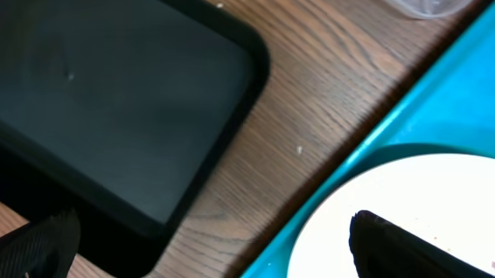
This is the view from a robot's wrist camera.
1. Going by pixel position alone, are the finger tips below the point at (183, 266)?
no
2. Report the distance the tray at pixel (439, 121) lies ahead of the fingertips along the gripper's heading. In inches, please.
3.7 in
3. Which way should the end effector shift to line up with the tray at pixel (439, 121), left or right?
right
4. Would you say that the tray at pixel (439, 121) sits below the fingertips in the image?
no
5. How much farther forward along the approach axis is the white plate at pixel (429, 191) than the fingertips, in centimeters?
7.5 cm
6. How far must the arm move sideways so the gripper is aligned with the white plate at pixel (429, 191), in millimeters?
141 mm right
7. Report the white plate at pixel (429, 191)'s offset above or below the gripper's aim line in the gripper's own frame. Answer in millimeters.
50 mm down
